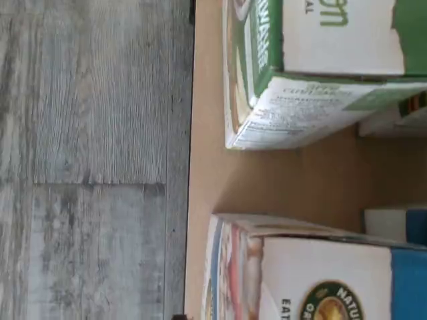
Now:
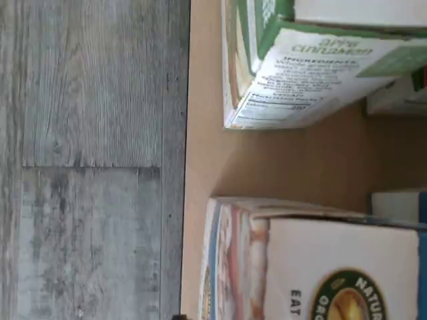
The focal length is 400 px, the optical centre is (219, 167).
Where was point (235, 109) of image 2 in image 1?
[235, 133]
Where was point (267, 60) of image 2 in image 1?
[262, 98]
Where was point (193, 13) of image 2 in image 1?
[197, 41]
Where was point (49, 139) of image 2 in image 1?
[60, 157]
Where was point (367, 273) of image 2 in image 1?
[347, 284]
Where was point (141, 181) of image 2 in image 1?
[147, 197]
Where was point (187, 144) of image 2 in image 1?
[190, 163]
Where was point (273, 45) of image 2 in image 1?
[267, 87]
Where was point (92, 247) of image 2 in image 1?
[99, 260]
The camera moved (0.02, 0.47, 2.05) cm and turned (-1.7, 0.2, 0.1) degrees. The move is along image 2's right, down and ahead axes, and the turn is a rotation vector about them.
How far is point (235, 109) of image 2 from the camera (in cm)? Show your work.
In image 1: (235, 133)
Lens distortion: small
Without the rotation = (235, 133) rotated by (1.7, -0.2, -0.1) degrees = (234, 121)
Disparity in y = 121 − 109 = 12 px
Pixels from centre = 121 − 167 = -46 px
Depth = (focal length × move down − pixels from centre × move ahead) ÷ disparity = (400 × 0.47 − (-46) × 2.05) ÷ 12 = (188 − (-94.3)) ÷ 12 = 282.3 ÷ 12 = 23.5 cm
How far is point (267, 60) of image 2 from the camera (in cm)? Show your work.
In image 1: (262, 98)
Lens distortion: small
Without the rotation = (262, 98) rotated by (1.7, -0.2, -0.1) degrees = (261, 86)
Disparity in y = 86 − 60 = 26 px
Pixels from centre = 86 − 167 = -81 px
Depth = (focal length × move down − pixels from centre × move ahead) ÷ disparity = (400 × 0.47 − (-81) × 2.05) ÷ 26 = (188 − (-166.05)) ÷ 26 = 354.05 ÷ 26 = 13.6 cm
